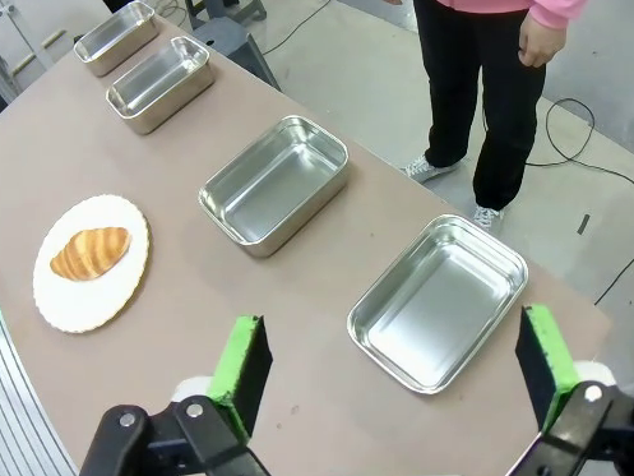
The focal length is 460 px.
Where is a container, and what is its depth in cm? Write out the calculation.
Position in the image: (276, 185)
Endpoints: (226, 231), (329, 134)
Size in the image = sqrt((329 - 226)^2 + (231 - 134)^2) = 141 px
Actual size ≈ 18.9 cm
Distance = focal length * actual size / size in the image = 460 * 18.9 / 141 = 61.7 cm
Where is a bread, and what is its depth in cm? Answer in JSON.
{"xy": [92, 250], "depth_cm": 55.6}
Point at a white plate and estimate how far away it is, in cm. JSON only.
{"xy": [72, 306], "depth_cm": 54.5}
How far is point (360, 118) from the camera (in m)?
1.91
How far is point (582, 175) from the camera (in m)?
1.61
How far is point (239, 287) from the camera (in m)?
0.55
